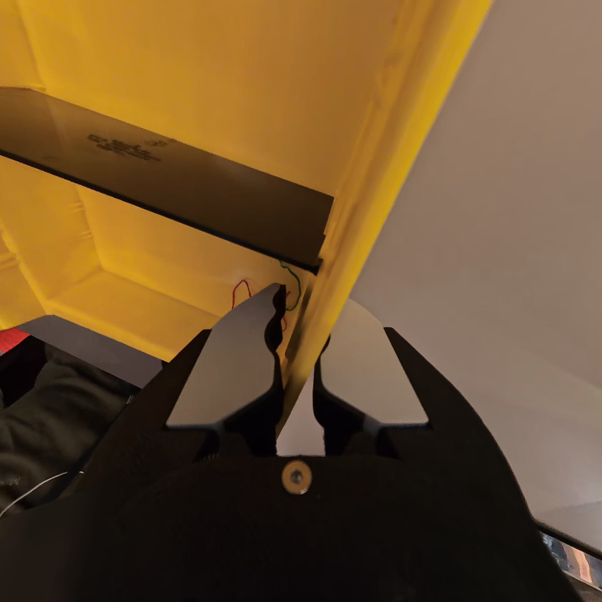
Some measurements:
Depth-wise, which is further back, the spot at x=565, y=437 or the spot at x=563, y=104?
Options: the spot at x=565, y=437 | the spot at x=563, y=104
the spot at x=565, y=437
Looking at this photo, what's the depth of the spot at x=74, y=470?
Options: 20.3 cm | 33.5 cm | 91.4 cm | 55.3 cm
33.5 cm
I want the one farther from the camera, the spot at x=357, y=254 or the spot at x=471, y=193.
Options: the spot at x=357, y=254 | the spot at x=471, y=193
the spot at x=471, y=193
Is the camera more than 5 cm away from the spot at x=338, y=334?
Options: Yes | No
Yes
Estimate the distance between the camera and the spot at x=177, y=601.
Options: 5.4 cm | 3.7 cm | 2.5 cm | 1.7 cm
3.7 cm
